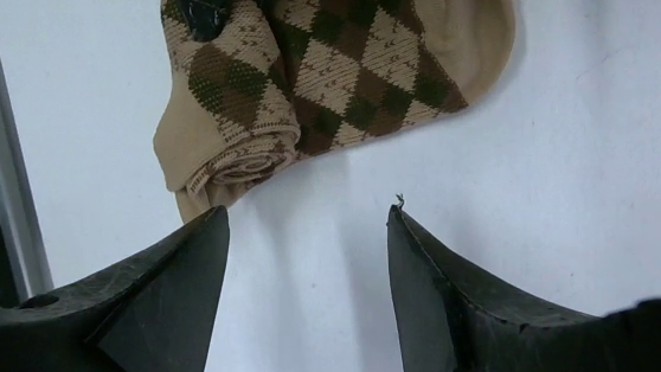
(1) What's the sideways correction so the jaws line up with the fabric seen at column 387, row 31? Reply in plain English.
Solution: Roughly 3.1 centimeters to the right.
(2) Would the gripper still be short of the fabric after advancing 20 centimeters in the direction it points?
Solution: No
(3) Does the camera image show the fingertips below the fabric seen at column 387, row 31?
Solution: Yes.
